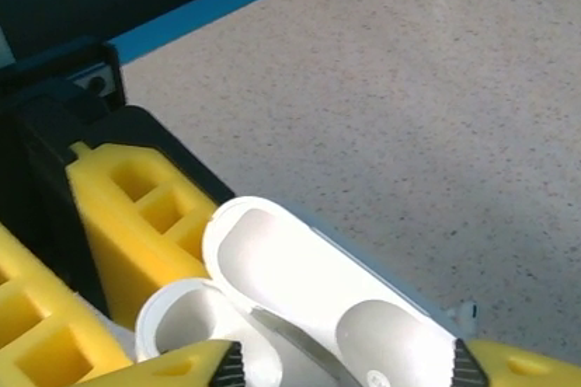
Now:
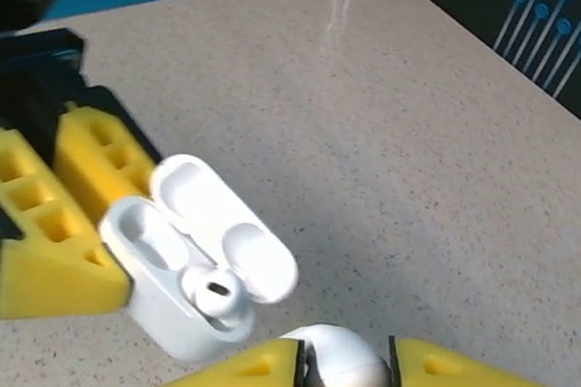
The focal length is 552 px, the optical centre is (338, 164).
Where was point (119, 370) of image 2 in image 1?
out of view
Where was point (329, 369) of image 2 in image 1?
moved
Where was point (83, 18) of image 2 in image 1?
[180, 41]
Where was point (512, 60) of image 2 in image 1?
out of view
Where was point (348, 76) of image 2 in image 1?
[474, 36]
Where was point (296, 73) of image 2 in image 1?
[413, 47]
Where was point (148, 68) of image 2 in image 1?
[251, 78]
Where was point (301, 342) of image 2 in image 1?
on the gripper
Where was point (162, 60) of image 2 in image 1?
[265, 67]
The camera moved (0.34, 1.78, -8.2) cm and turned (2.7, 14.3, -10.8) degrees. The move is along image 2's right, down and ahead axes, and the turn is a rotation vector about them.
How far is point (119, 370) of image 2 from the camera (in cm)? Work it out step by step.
Match in image 1: out of view, so can't triangulate
Estimated depth: about 39.0 cm
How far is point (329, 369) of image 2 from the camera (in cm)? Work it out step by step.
Match in image 1: it moved, so can't triangulate
Estimated depth: about 8.4 cm
